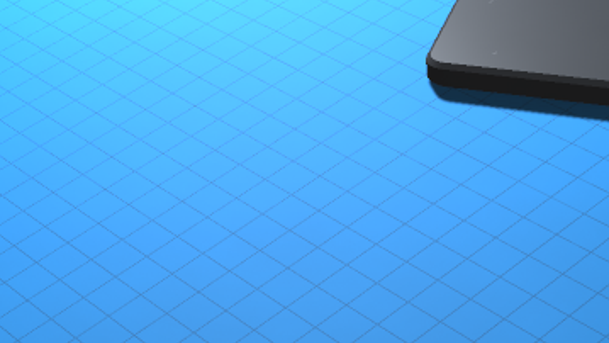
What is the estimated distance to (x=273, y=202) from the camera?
60.8 cm

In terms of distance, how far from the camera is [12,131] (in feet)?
2.18

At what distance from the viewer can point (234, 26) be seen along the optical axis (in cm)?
71.1

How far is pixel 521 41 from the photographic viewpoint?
0.66 metres

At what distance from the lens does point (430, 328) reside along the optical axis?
54.6 centimetres
